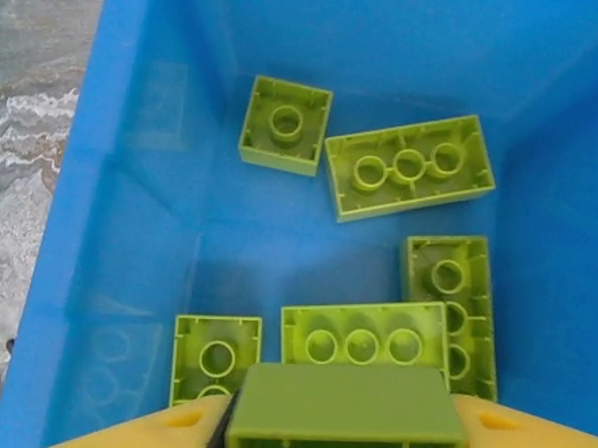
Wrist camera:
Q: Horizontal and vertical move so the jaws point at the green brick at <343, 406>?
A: Translate 0 mm right and 16 mm up.
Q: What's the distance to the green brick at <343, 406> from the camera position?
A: Somewhere near 74 mm.
